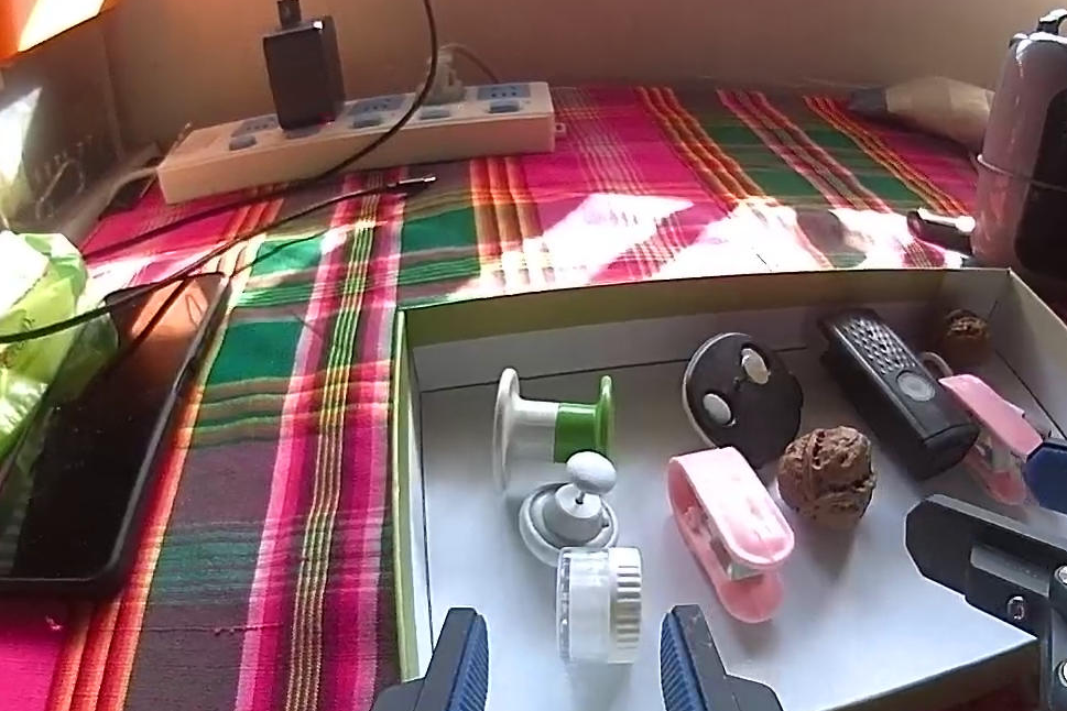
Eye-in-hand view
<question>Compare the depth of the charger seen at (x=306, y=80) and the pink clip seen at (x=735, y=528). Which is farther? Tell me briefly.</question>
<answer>The charger is deeper.</answer>
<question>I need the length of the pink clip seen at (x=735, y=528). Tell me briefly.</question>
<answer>Around 4.7 cm long.</answer>
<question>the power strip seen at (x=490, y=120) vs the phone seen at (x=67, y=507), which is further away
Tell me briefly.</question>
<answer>That would be the power strip.</answer>
